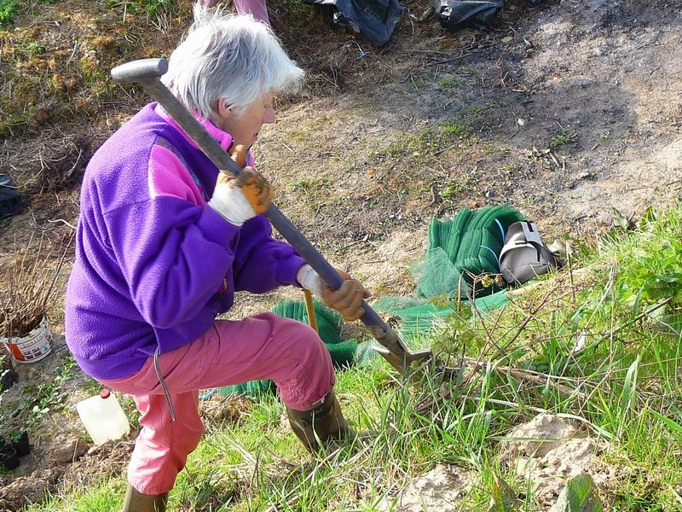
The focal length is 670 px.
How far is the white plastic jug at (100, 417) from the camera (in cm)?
370.5
